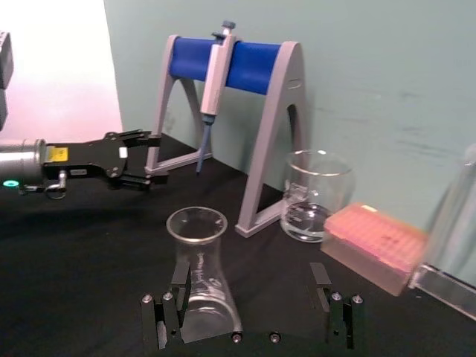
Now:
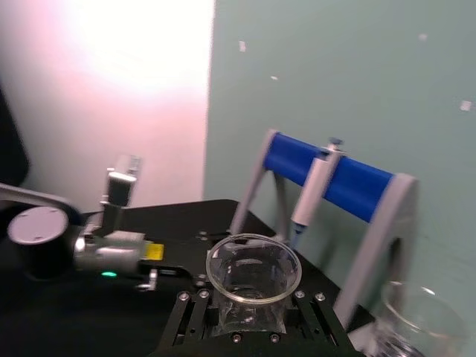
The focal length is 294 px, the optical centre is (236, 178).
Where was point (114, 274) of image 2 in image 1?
[17, 183]
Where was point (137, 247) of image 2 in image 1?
[37, 149]
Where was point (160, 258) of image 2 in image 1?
[66, 159]
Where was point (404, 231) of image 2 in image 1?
[296, 98]
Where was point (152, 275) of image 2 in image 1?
[61, 175]
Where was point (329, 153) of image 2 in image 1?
[224, 37]
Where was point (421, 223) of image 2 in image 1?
[314, 97]
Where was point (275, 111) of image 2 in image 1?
[176, 23]
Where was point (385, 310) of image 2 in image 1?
[289, 170]
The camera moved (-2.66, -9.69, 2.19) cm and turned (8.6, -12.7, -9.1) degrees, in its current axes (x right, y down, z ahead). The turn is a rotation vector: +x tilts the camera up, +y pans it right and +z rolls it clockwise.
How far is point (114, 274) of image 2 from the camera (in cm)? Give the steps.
In image 1: (17, 183)
Lens distortion: small
Without the rotation = (17, 183) rotated by (-8.6, 12.7, 9.1) degrees = (103, 198)
Parallax in y = 198 - 274 = -76 px
Pixels from centre = 198 - 178 = 20 px
Depth = (focal length * move down - pixels from centre * move ahead) / parallax = (294 * (-9.69) - 20 * 2.19) / (-76) = (-2848.86 - 43.8) / (-76) = -2892.66 / (-76) = 38.1 cm
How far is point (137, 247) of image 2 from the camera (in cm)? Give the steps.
In image 1: (37, 149)
Lens distortion: small
Without the rotation = (37, 149) rotated by (-8.6, 12.7, 9.1) degrees = (125, 171)
Parallax in y = 171 - 247 = -76 px
Pixels from centre = 171 - 178 = -7 px
Depth = (focal length * move down - pixels from centre * move ahead) / parallax = (294 * (-9.69) - (-7) * 2.19) / (-76) = (-2848.86 - (-15.33)) / (-76) = -2833.53 / (-76) = 37.3 cm
